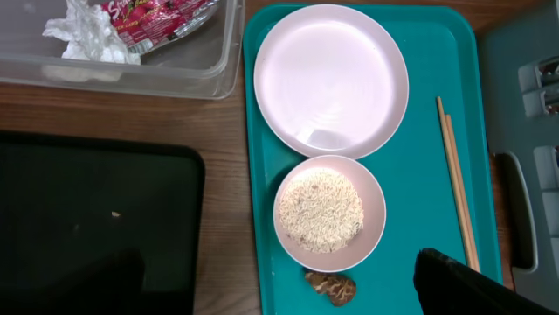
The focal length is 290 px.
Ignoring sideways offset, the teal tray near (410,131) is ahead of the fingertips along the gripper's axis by 27.3 centimetres.
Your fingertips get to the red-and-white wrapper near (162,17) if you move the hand 12.0 centimetres left, 7.4 centimetres up and 24.8 centimetres forward.
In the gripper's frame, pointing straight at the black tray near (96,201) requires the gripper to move down.
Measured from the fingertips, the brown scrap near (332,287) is 24.1 centimetres away.
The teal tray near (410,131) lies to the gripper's right.
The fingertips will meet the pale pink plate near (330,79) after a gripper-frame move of 6.2 centimetres right, 0.6 centimetres up and 28.5 centimetres forward.
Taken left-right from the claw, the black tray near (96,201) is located 19.7 centimetres left.
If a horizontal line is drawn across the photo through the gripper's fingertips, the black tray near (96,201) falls above it.
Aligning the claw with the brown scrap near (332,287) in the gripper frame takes 5.6 centimetres right and 18.6 centimetres down.
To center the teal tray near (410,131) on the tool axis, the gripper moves 16.9 centimetres right and 5.8 centimetres down.
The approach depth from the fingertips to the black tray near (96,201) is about 18.0 centimetres.
